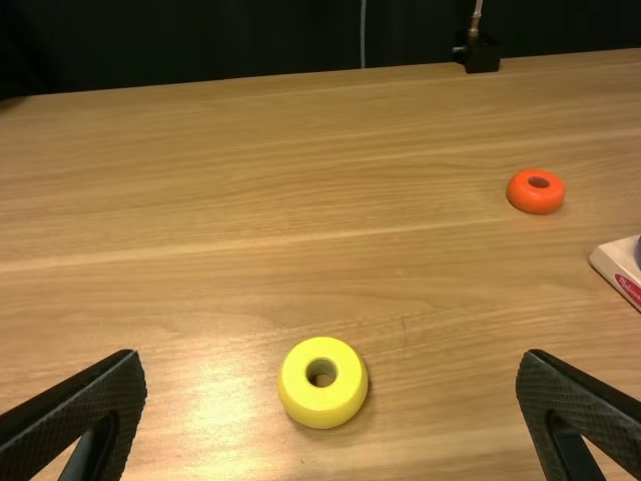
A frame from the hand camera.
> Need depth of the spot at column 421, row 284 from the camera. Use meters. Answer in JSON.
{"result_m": 0.273}
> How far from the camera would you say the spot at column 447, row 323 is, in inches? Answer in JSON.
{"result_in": 9.8}
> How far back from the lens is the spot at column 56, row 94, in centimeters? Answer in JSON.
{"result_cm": 55.7}
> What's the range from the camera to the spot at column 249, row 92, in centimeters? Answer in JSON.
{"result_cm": 52.8}
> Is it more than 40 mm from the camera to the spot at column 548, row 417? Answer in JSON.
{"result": true}
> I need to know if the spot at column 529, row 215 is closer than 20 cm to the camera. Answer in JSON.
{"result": false}
